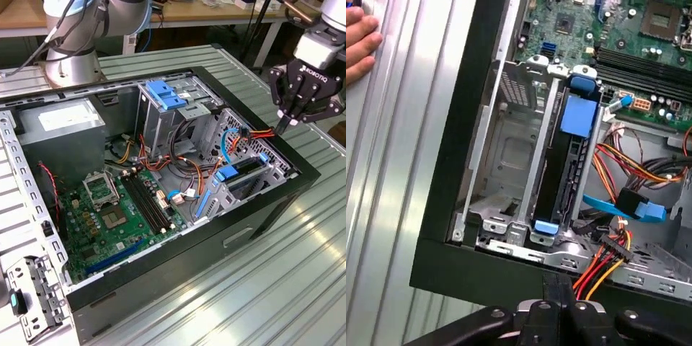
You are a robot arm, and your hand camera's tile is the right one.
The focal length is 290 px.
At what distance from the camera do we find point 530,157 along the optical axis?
0.359m

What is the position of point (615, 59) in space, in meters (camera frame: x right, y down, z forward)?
(0.115, -0.134, 0.331)

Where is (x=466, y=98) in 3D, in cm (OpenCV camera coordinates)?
(-3.5, -4.9, 19.2)

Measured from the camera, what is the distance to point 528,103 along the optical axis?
329 mm

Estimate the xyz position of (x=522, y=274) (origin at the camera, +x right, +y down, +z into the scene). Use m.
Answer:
(0.002, 0.069, 0.192)

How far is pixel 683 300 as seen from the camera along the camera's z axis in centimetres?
18.8

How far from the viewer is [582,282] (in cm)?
18.4

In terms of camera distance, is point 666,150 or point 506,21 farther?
point 666,150

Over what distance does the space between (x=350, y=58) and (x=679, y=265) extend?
17.04 inches

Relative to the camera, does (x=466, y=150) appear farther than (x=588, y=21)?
No

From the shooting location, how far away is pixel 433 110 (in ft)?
1.221

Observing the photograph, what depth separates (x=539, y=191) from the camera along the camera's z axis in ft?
0.688

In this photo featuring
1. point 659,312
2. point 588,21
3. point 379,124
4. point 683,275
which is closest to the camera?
point 659,312

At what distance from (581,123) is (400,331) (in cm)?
36.6

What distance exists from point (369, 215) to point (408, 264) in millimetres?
81

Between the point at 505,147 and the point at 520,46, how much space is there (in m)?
0.121

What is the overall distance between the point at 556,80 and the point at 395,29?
0.275 meters

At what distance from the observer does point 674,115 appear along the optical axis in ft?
1.089

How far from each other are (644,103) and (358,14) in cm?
35.3

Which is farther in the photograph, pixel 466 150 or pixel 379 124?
pixel 379 124

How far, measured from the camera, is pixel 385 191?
379 mm

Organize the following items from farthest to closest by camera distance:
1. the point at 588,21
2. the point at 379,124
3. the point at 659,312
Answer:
the point at 379,124, the point at 588,21, the point at 659,312

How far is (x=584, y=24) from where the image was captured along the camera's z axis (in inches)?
13.34
